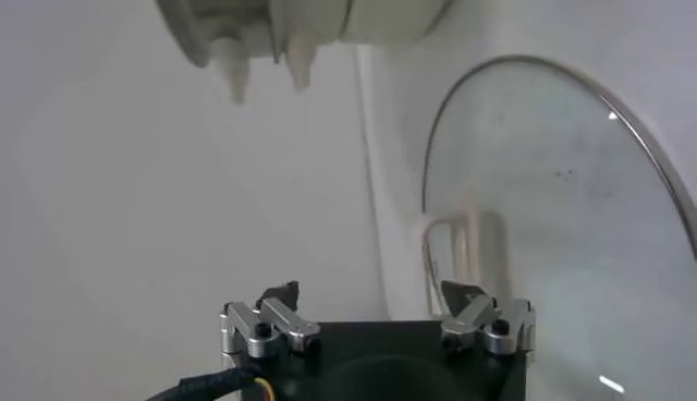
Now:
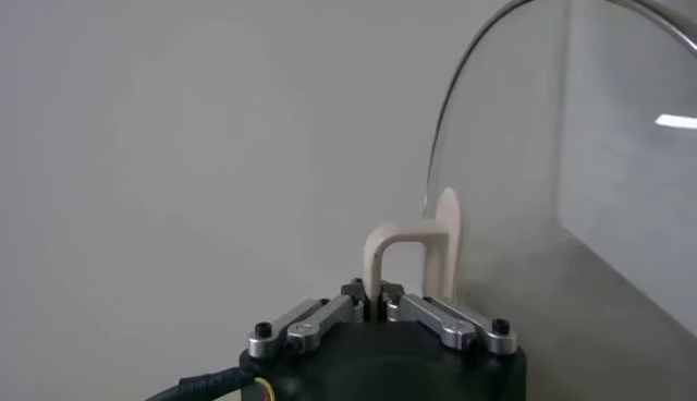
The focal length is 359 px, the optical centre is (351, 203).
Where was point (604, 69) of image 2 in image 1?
[387, 186]
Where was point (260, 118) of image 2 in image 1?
[85, 231]
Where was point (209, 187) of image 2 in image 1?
[18, 309]
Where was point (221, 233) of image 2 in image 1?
[32, 361]
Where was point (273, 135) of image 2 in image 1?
[100, 248]
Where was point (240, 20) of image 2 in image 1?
[62, 138]
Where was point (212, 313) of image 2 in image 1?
out of view
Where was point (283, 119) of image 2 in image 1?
[111, 231]
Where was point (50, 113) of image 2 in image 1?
out of view
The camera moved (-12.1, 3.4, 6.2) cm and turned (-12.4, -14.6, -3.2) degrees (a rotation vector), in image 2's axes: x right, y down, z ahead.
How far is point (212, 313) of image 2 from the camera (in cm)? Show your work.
Same point in image 1: out of view, so can't triangulate
Depth ~ 75.4 cm
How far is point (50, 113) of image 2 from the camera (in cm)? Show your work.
Same point in image 1: out of view, so can't triangulate
Depth ~ 63.2 cm
